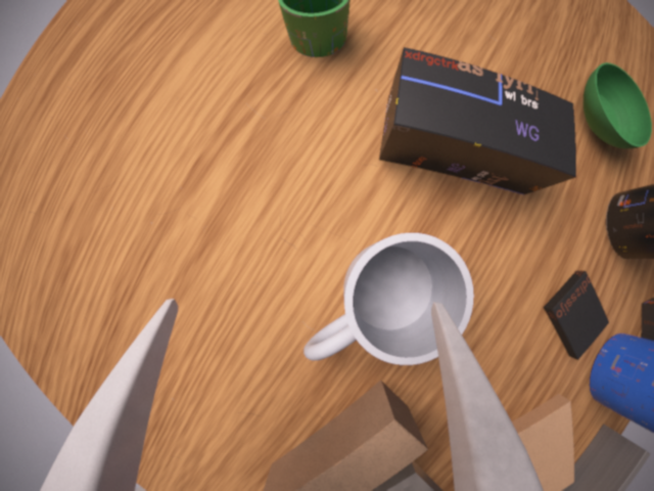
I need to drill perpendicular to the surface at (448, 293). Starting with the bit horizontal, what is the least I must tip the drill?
1 deg
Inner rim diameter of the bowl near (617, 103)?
3.2 in
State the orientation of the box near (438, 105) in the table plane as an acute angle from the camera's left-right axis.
10 deg
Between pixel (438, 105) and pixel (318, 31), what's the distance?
4.4 in
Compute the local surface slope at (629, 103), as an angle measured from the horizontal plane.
70 deg
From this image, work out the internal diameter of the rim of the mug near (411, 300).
2.5 in
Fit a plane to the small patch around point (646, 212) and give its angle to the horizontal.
90 deg
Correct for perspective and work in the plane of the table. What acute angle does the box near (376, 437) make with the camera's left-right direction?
43 deg
